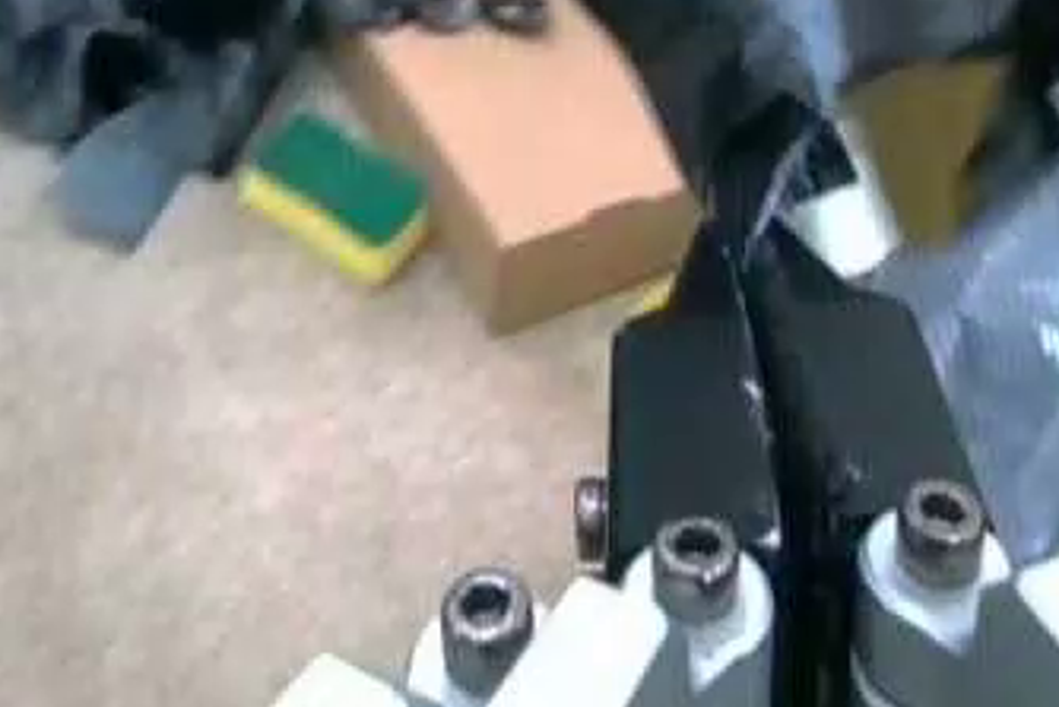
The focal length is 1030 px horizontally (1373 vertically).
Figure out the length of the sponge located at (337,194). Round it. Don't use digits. Eleven centimetres
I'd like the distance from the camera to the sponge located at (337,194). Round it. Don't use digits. Sixty-seven centimetres
